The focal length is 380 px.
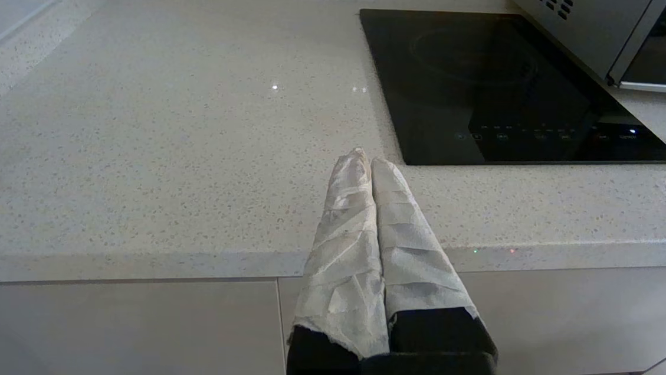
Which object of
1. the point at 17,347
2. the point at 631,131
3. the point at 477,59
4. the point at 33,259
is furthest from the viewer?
the point at 477,59

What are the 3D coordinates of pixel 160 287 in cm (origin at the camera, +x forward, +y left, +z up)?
(33.8, 15.3, -8.8)

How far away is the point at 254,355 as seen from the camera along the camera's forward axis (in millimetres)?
423

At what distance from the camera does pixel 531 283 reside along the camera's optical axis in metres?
0.376

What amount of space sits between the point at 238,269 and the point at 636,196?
1.307 feet

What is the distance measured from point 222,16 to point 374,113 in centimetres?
38.0

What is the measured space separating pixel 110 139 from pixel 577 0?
2.175 feet

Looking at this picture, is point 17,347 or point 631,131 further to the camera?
point 631,131

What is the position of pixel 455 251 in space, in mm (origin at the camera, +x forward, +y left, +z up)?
(333, -107, -56)

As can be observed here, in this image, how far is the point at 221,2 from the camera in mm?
716

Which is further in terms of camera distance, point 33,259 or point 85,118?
point 85,118

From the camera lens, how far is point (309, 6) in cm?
72.3

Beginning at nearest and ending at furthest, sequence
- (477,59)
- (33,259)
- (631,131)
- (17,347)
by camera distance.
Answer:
(33,259) < (17,347) < (631,131) < (477,59)

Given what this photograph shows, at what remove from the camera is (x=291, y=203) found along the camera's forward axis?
14.02 inches

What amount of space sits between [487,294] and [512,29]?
50.8 cm

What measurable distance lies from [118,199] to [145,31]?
38.3cm

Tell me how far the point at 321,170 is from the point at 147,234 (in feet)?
0.559

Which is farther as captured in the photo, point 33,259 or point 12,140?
point 12,140

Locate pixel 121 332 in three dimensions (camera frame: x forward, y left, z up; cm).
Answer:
(37.9, 21.2, -14.5)

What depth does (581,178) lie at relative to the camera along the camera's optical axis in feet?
1.312

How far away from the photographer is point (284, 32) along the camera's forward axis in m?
0.633

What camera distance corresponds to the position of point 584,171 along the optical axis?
0.408 m

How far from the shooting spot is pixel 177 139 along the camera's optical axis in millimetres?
416
